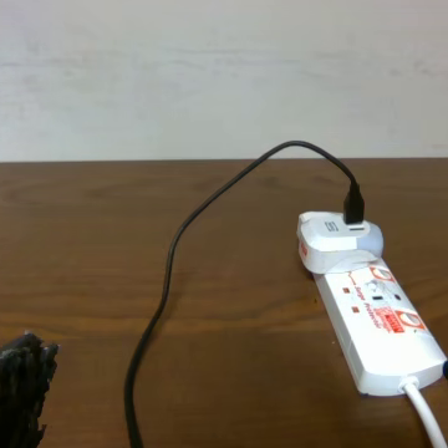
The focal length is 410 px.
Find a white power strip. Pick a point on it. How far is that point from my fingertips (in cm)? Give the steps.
Where the fingertips would meet: pixel (236, 370), depth ≈ 9.5 cm
White power strip: pixel (395, 355), depth ≈ 26.9 cm
Ahead = object depth - fingertip depth = 26.9 - 9.5 = 17.4 cm
Right of the fingertips ≈ 10.6 cm
Down from the fingertips ≈ 5.4 cm
Distance = √(ahead² + right² + down²) = √(17.4² + 10.6² + 5.4²) = 21.1 cm
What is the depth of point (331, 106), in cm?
59.6
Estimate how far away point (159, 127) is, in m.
0.590
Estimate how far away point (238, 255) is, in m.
0.408
